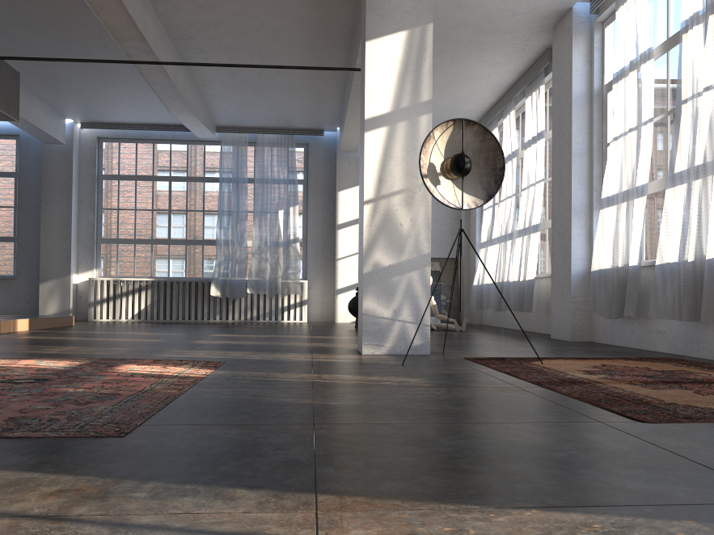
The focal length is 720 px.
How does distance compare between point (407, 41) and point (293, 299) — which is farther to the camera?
point (293, 299)

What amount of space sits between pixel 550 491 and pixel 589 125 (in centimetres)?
747

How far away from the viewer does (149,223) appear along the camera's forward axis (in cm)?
1480

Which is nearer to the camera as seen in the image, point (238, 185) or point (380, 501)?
point (380, 501)

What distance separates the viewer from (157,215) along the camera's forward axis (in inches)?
584

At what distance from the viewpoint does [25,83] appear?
12.0m

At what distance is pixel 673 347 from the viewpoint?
640 centimetres

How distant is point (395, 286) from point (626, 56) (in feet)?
12.4

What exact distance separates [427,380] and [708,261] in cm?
279

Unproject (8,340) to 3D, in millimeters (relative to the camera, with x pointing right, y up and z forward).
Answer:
(-3683, -776, 7665)

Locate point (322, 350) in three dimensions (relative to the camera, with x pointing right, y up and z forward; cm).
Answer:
(-32, -76, 655)

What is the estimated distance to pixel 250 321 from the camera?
14528 mm

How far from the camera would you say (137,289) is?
14.4 meters

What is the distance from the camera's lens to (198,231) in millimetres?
14856

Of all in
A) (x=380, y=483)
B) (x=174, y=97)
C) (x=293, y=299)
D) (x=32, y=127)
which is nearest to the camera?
(x=380, y=483)

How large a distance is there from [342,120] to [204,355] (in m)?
8.07

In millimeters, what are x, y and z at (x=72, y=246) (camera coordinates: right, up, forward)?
(-5654, 422, 14417)

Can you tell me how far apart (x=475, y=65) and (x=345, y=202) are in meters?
4.80

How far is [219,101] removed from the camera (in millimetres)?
12858

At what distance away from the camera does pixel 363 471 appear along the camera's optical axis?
6.28ft

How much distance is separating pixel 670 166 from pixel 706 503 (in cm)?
531

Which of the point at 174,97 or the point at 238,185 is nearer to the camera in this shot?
the point at 174,97

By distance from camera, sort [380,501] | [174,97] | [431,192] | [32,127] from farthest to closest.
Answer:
[32,127], [174,97], [431,192], [380,501]
